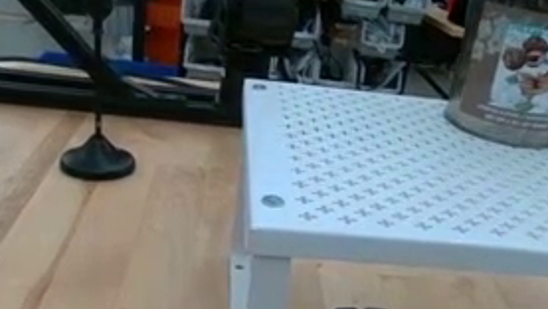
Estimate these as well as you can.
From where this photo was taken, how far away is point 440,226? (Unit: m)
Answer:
~0.267 metres
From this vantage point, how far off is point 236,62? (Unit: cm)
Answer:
~76.2 centimetres
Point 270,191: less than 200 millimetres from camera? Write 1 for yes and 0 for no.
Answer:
0
